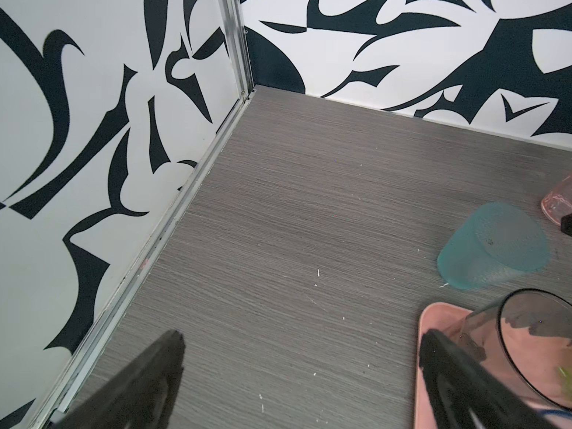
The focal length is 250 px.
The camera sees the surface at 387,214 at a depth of 41.4 cm.
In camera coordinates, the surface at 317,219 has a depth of 41.7 cm.
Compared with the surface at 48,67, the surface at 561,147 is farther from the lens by 22.1 cm.
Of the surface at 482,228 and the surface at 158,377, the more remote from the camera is the surface at 482,228.
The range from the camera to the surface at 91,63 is 30.3 cm.
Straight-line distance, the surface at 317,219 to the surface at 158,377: 35.0 cm.
